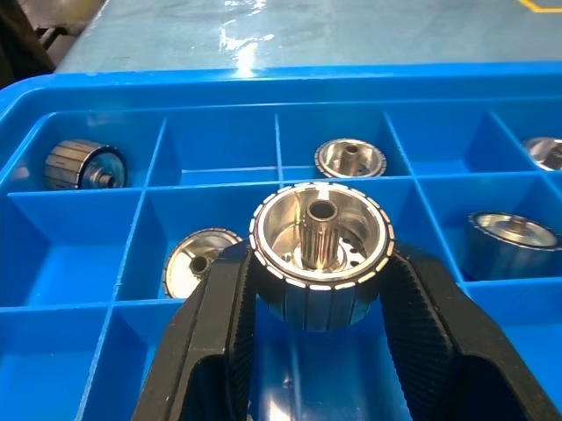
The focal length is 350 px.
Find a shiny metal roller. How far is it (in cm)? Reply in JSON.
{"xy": [322, 237], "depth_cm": 8.5}
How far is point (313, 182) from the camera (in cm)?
9.9
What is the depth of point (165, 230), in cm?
15.0
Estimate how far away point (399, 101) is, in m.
0.164
